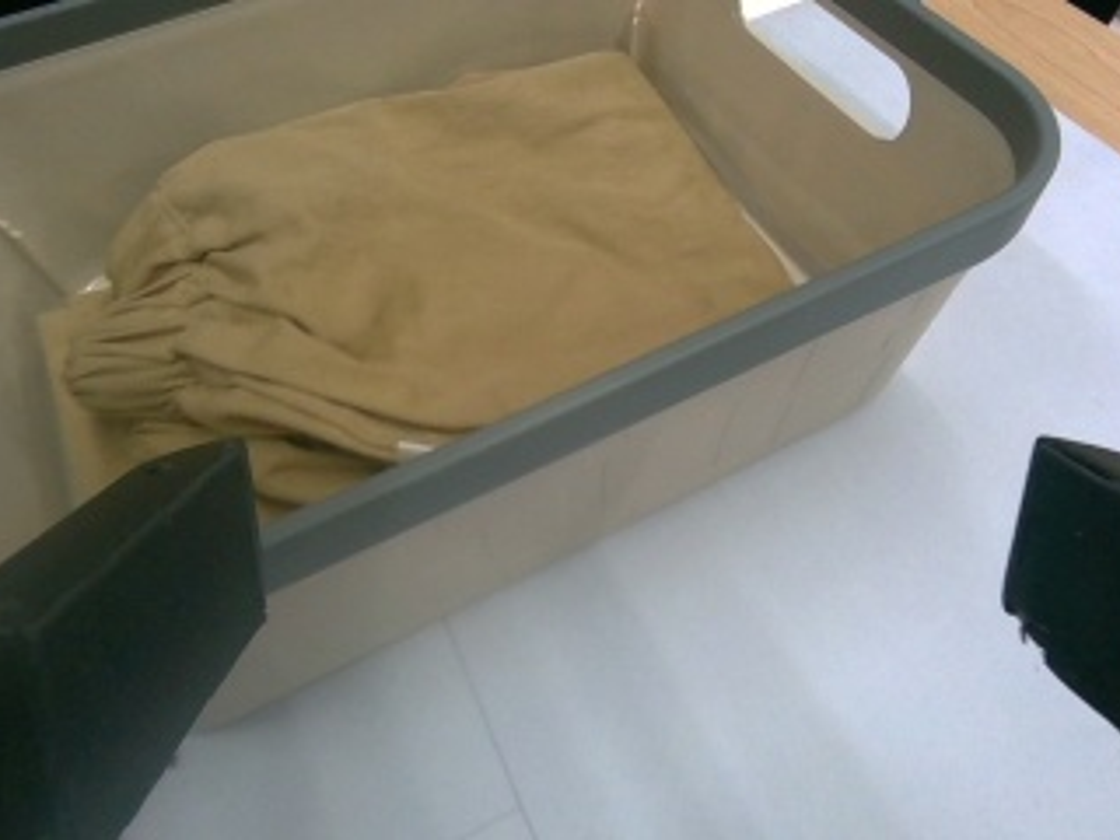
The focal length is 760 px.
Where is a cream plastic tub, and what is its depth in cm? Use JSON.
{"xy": [5, 134], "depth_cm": 22.5}
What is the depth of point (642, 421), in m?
0.157
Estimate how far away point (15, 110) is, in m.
0.223
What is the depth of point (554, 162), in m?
0.260
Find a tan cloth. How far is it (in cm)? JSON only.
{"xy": [411, 257], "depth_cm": 22.8}
